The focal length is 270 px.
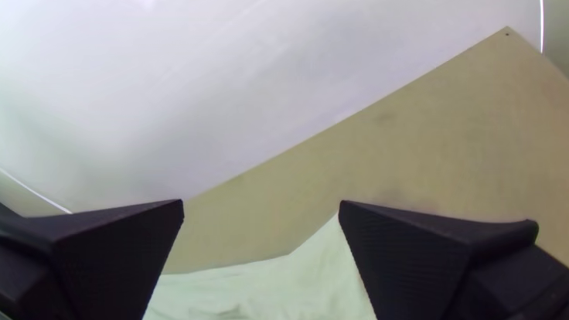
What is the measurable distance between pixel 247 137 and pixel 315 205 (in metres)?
0.269

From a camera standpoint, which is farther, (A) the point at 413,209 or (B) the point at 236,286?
(B) the point at 236,286

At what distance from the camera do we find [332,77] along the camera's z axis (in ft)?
1.621

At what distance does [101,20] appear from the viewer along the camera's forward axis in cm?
34.4

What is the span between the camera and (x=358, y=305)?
281 mm

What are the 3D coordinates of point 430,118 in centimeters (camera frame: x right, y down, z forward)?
(21.6, -5.7, 34.7)

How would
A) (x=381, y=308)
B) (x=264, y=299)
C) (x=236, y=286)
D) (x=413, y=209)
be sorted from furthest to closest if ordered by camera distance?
(x=236, y=286)
(x=264, y=299)
(x=413, y=209)
(x=381, y=308)

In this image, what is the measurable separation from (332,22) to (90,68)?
0.485 meters

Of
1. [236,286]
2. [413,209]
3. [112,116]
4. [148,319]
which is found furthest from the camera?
[112,116]

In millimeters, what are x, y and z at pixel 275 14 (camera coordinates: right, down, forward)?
(-11, -239, 390)

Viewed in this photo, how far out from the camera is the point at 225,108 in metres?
0.534

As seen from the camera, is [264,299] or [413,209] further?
[264,299]

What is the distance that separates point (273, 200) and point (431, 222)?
0.396 metres

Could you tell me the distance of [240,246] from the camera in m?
0.438

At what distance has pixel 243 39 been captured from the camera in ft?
1.386

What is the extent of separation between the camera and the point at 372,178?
364 mm

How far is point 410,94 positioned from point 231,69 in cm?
31.9

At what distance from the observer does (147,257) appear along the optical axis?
74 millimetres

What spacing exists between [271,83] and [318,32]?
0.135 meters

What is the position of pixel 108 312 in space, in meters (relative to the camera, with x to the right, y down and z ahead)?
(-0.047, 0.044, 0.052)

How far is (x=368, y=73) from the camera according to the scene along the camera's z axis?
1.606 feet

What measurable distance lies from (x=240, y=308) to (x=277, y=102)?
0.393m

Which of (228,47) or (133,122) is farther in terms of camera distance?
(133,122)
